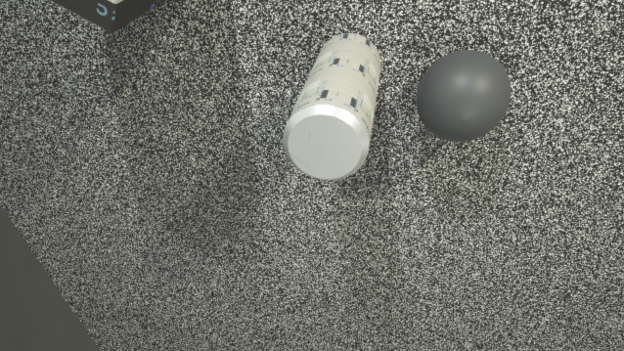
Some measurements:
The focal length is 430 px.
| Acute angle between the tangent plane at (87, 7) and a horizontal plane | 0° |
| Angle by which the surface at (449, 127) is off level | 24° |
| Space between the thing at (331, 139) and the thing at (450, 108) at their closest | 30 mm |
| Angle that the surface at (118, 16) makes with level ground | 89° |
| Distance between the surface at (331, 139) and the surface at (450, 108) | 102 mm |
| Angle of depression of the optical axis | 54° |
